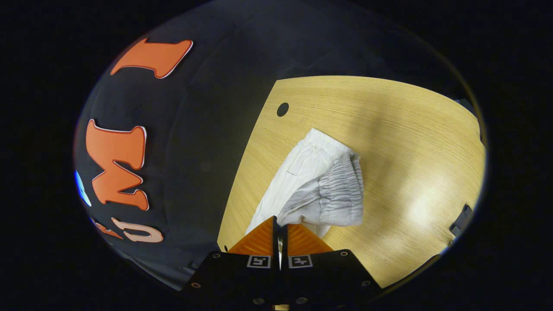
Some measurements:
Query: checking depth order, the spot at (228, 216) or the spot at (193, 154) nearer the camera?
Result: the spot at (193, 154)
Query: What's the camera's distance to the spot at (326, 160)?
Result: 26.3 cm
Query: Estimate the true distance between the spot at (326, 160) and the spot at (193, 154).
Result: 43.4 cm
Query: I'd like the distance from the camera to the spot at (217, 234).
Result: 64.8 cm
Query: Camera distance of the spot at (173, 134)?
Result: 35.8 cm
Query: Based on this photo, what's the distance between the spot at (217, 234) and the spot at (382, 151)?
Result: 87.5 cm
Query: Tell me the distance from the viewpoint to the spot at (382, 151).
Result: 18.8 cm
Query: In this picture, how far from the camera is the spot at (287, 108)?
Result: 40.9 cm
